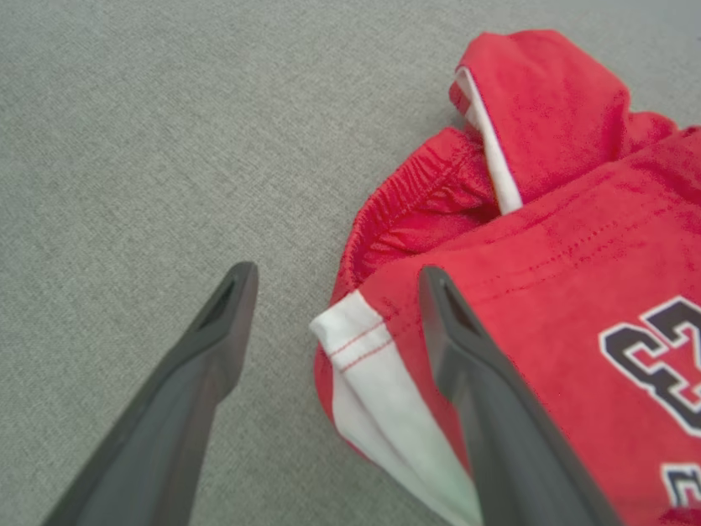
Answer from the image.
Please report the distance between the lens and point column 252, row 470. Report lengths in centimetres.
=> 14
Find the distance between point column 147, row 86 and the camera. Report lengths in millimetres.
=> 208
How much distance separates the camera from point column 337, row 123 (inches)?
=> 8
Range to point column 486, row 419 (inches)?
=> 3
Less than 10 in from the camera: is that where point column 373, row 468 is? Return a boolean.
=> True
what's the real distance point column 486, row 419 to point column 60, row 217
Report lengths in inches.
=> 8
